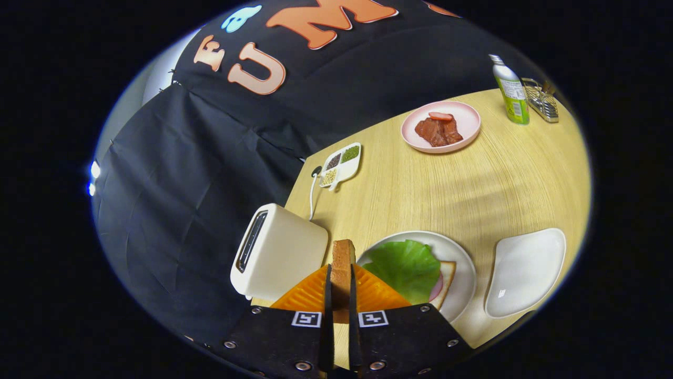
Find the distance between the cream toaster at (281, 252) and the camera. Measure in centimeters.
27.5cm.
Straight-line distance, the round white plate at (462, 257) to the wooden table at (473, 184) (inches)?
5.6in.
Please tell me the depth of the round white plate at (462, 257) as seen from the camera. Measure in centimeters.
15.8cm.
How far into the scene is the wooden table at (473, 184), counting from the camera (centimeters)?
22.0cm.
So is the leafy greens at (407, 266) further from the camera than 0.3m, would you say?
No.
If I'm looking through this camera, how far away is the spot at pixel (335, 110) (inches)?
26.0in.
